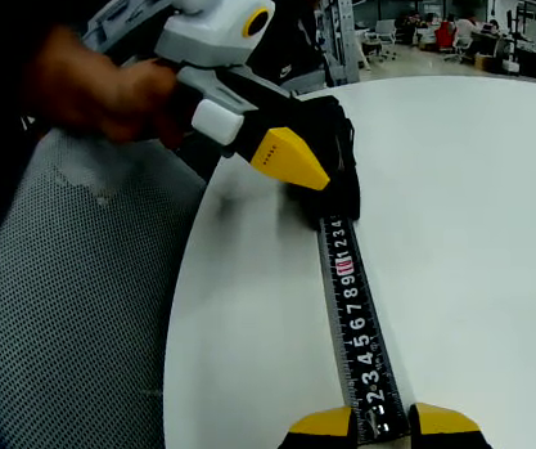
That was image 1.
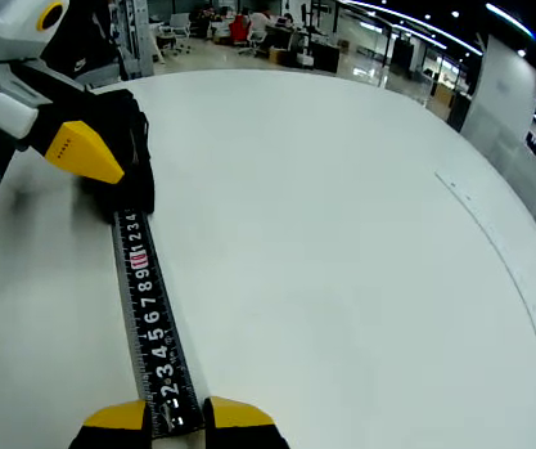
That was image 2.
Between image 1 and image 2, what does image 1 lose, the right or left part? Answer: right
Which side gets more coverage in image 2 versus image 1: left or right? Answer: right
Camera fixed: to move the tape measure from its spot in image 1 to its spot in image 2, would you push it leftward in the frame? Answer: yes
